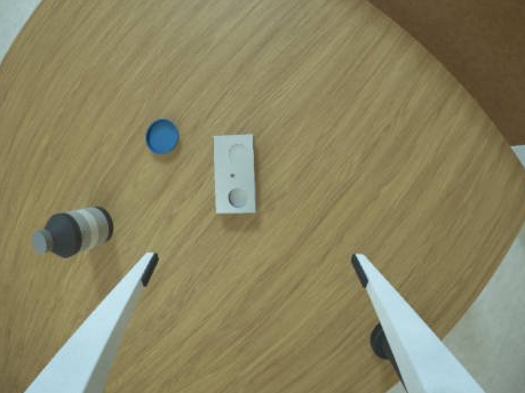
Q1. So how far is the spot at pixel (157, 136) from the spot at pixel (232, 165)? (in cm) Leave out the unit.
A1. 13

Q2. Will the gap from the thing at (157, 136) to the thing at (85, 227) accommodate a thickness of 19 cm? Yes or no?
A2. no

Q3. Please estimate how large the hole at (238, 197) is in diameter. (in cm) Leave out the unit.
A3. 3

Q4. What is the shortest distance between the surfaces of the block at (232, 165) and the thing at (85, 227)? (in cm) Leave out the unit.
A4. 18

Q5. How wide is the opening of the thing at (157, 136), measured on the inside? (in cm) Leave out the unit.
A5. 5

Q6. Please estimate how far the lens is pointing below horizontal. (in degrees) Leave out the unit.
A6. 84

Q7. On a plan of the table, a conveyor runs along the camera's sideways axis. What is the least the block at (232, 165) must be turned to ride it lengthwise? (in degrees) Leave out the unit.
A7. 88

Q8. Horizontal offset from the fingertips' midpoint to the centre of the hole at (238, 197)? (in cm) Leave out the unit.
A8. 4

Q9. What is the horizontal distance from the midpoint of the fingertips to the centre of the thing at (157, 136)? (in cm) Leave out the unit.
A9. 18

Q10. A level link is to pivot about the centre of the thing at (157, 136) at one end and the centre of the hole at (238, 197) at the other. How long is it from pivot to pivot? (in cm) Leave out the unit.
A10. 14

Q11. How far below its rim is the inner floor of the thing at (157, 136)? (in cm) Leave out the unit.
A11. 1

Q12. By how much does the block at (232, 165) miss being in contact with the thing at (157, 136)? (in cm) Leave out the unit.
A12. 6

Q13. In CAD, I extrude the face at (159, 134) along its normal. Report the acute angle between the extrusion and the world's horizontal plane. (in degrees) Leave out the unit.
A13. 90

